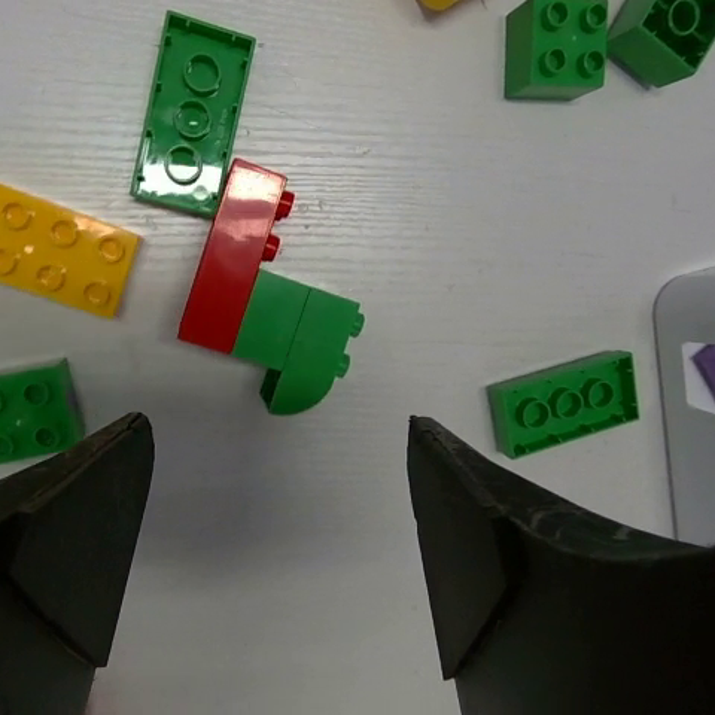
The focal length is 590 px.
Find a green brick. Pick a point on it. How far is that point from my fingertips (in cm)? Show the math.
Where the fingertips would meet: at (277, 429), depth ~ 14.9 cm
Green brick: at (206, 58), depth ~ 20.4 cm
Ahead = object depth - fingertip depth = 20.4 - 14.9 = 5.5 cm
Right of the fingertips ~ -2.7 cm
Down from the fingertips ~ -12.4 cm
Straight-line distance = sqrt(ahead**2 + right**2 + down**2) = sqrt(5.5**2 + (-2.7)**2 + (-12.4)**2) = 13.8 cm
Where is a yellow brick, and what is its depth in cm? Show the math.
Position in the image: (3, 234)
Opposite edges: (17, 286), (47, 201)
Size in the image = sqrt((47 - 17)**2 + (286 - 201)**2) = 90 px
True size ~ 3.1 cm
Distance = focal length * true size / size in the image = 590 * 3.1 / 90 = 20.3 cm
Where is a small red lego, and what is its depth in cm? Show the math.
Position in the image: (255, 201)
Opposite edges: (209, 347), (267, 170)
Size in the image = sqrt((267 - 209)**2 + (347 - 170)**2) = 186 px
True size ~ 6.3 cm
Distance = focal length * true size / size in the image = 590 * 6.3 / 186 = 20.0 cm
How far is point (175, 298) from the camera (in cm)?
22.8
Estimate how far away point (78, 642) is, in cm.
10.1
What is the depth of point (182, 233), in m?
0.224
